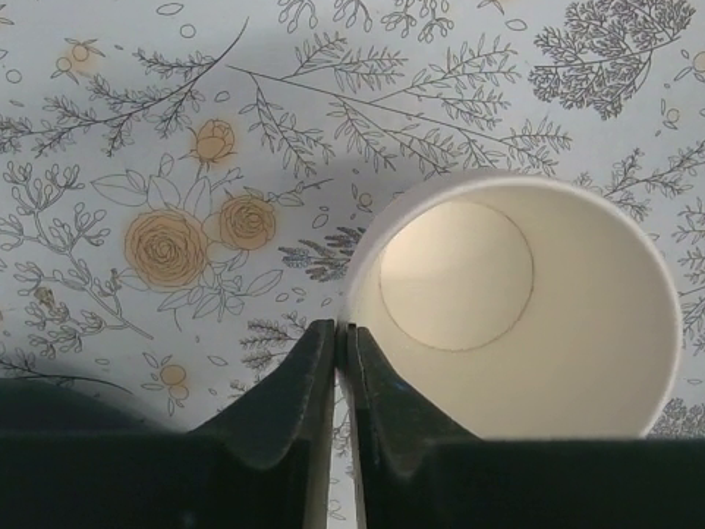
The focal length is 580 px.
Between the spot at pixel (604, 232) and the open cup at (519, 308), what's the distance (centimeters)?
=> 6.7 centimeters.
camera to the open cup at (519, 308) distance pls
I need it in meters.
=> 0.216 meters.
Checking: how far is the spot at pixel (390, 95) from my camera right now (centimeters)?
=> 25.7 centimeters.
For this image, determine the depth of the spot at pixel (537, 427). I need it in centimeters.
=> 17.5 centimeters.
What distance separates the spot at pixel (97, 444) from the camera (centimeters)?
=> 3.3 centimeters.
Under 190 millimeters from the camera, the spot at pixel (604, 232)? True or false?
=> True.
